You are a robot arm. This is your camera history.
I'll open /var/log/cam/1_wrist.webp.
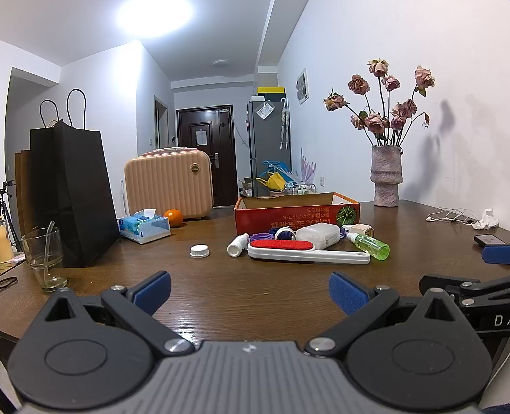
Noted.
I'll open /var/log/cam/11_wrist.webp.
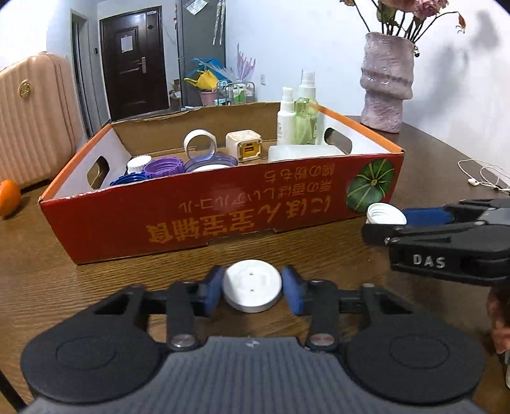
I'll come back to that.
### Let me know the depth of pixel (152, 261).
7.0 in

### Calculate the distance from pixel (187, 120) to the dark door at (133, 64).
171.8 in

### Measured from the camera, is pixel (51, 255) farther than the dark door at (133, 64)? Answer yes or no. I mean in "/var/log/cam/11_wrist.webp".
no

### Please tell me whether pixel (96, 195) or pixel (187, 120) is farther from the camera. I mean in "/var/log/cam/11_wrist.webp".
pixel (187, 120)

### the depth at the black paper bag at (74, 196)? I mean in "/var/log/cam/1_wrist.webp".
16.8 in

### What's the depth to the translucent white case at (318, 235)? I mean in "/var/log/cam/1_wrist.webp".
19.1 in

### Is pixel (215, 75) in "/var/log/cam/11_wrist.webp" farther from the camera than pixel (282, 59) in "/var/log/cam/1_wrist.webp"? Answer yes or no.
no

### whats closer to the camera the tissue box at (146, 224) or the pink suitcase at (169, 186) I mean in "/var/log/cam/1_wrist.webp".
the tissue box

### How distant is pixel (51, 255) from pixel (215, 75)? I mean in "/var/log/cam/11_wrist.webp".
96.5 in

